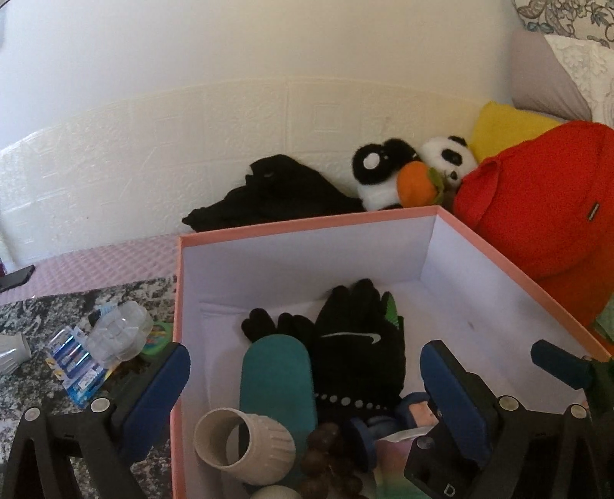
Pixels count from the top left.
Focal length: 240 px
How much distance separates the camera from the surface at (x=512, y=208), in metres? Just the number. 0.306
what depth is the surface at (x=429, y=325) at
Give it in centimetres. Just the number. 32.6
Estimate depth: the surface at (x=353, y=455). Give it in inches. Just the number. 6.9
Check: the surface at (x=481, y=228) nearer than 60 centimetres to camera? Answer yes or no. yes
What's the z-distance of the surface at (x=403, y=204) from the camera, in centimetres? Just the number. 47.6
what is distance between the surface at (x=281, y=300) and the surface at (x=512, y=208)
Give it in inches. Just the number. 16.4
